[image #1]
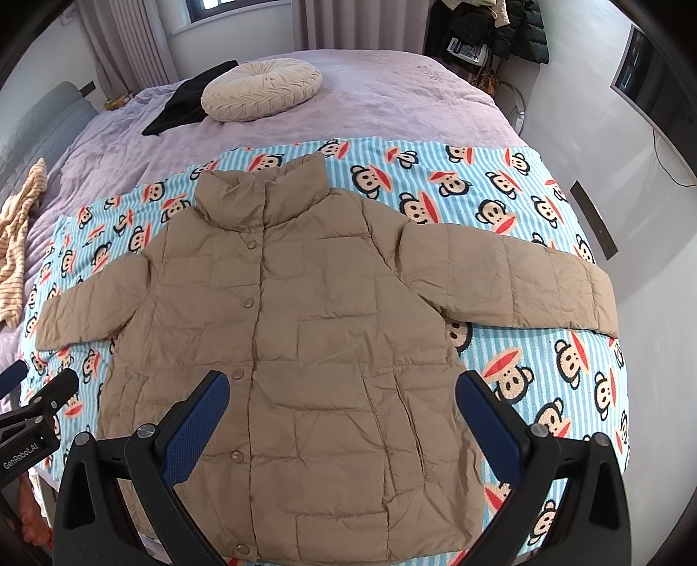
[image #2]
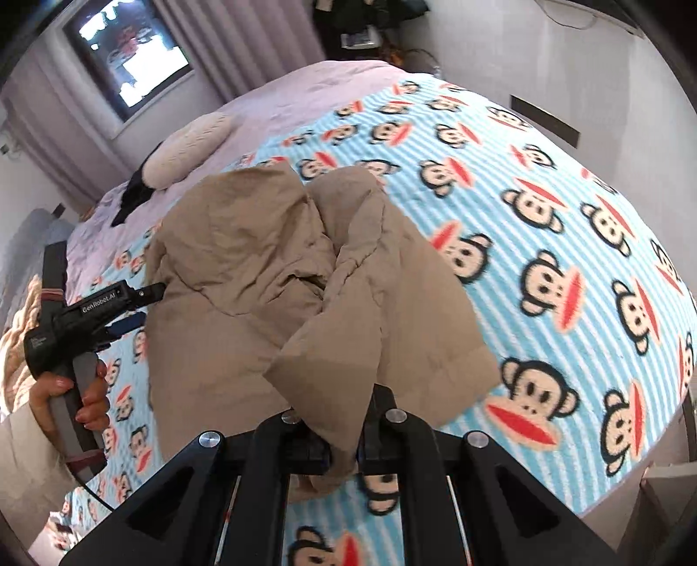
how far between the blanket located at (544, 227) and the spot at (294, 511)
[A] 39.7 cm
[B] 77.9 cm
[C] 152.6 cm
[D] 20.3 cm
A
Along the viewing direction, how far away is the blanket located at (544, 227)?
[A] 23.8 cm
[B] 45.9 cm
A
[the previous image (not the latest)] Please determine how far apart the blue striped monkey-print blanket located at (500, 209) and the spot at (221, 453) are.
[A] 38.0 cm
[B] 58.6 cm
B
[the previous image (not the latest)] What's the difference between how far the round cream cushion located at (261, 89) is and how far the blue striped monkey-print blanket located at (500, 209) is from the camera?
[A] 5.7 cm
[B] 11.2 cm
B
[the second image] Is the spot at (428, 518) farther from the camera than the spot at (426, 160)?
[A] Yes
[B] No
B
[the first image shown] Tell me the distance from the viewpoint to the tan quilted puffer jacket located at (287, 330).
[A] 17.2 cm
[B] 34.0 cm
B
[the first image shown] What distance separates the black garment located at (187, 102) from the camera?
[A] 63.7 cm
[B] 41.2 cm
A
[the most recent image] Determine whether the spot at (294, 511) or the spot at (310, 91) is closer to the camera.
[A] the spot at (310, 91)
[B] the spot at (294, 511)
B
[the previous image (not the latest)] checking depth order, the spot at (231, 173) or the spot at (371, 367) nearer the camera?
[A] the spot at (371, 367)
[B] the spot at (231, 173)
A
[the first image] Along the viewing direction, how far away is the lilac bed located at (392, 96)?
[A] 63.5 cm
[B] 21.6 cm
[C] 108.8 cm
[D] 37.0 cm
A
